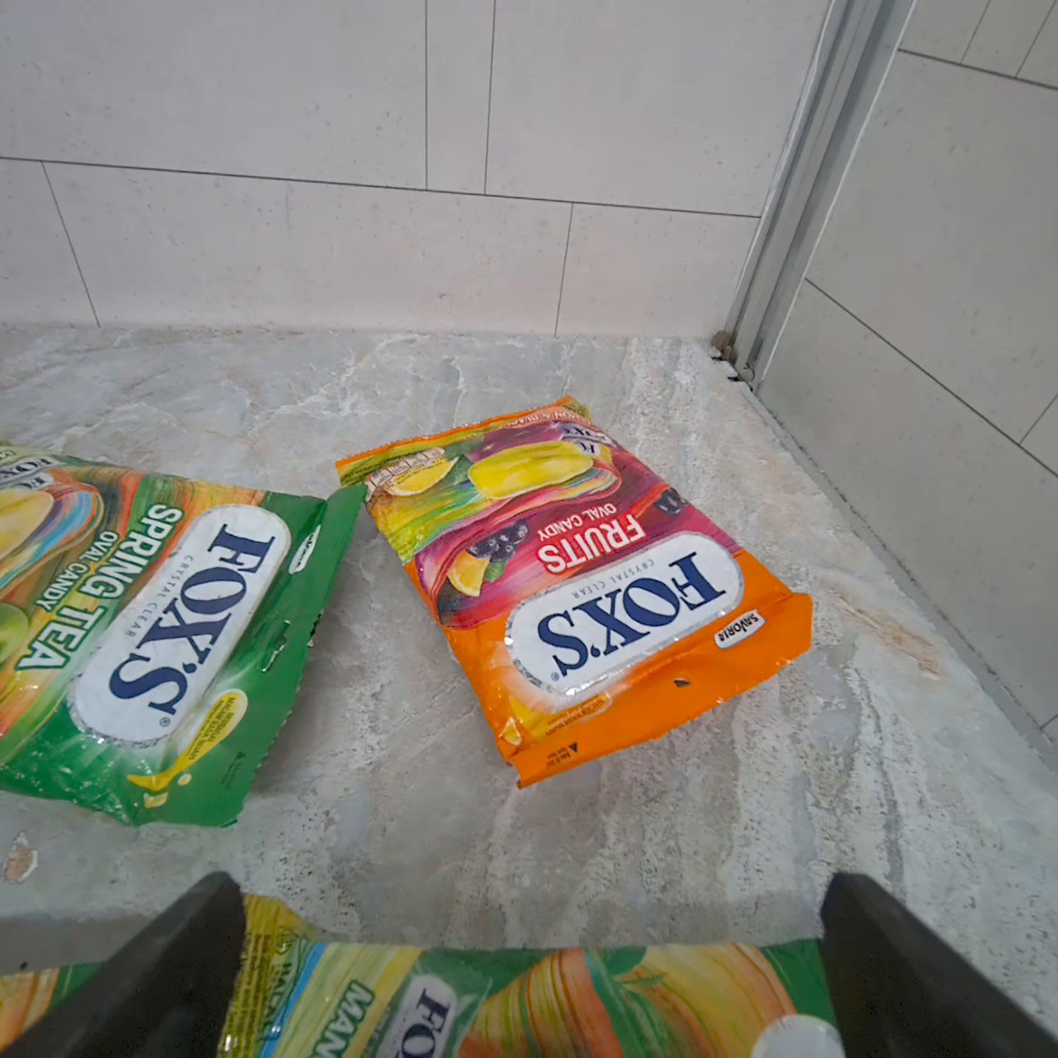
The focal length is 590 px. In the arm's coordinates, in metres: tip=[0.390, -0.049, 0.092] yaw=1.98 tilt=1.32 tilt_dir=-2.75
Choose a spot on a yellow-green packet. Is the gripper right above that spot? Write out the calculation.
Yellow-green packet: pixel (538, 1000)
Where the gripper would land: (512, 998)
Error right in the image ~ 0.006 m
Error up in the image ~ -0.001 m
Image right, in the arm's axes = (cos(yaw), sin(yaw)) = (cos(1.98), sin(1.98)) = (-0.398, 0.917)
Image up, in the arm's axes = (-sin(yaw), cos(yaw)) = (-0.917, -0.398)
Move = error right * image right + error up * image up = 0.006 * (-0.398, 0.917) + (-0.001) * (-0.917, -0.398) = (-0.001, 0.006) m
Goal = tip + move = (0.390, -0.049) + (-0.001, 0.006) = (0.389, -0.043) m
Distance to move = sqrt((-0.001)**2 + 0.006**2) = 0.006 m
Lined up (within 0.02 m)? 0.006 < 0.02, so yes
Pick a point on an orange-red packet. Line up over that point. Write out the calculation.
Orange-red packet: pixel (593, 586)
Where the gripper would land: (512, 998)
Error right in the image ~ 0.024 m
Error up in the image ~ 0.116 m
Image right, in the arm's axes = (cos(yaw), sin(yaw)) = (cos(1.98), sin(1.98)) = (-0.398, 0.917)
Image up, in the arm's axes = (-sin(yaw), cos(yaw)) = (-0.917, -0.398)
Move = error right * image right + error up * image up = 0.024 * (-0.398, 0.917) + 0.116 * (-0.917, -0.398) = (-0.116, -0.024) m
Goal = tip + move = (0.390, -0.049) + (-0.116, -0.024) = (0.274, -0.073) m
Distance to move = sqrt((-0.116)**2 + (-0.024)**2) = 0.118 m
Lined up already (within 0.02 m)? 0.118 >= 0.02, so no
